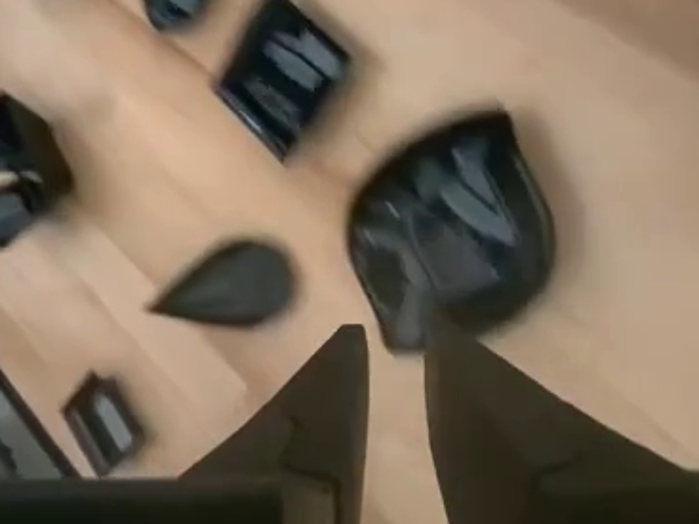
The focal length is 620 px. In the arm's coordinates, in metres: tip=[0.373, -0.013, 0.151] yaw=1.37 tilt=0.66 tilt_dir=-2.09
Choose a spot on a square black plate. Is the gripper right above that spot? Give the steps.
Square black plate: pixel (288, 69)
Spot straight below the gripper: (614, 238)
Gap right in the picture ≈ -0.145 m
Gap up in the picture ≈ 0.070 m
Picture right, in the arm's axes = (cos(yaw), sin(yaw)) = (cos(1.37), sin(1.37)) = (0.199, 0.980)
Picture up, in the arm's axes = (-sin(yaw), cos(yaw)) = (-0.980, 0.199)
Move = gap right * picture right + gap up * picture up = -0.145 * (0.199, 0.980) + 0.070 * (-0.980, 0.199) = (-0.097, -0.128) m
New position = tip + move = (0.373, -0.013) + (-0.097, -0.128) = (0.276, -0.141) m
Length of the move = sqrt((-0.097)^2 + (-0.128)^2) = 0.161 m
Lined up (within 0.02 m)? 0.161 >= 0.02, so no
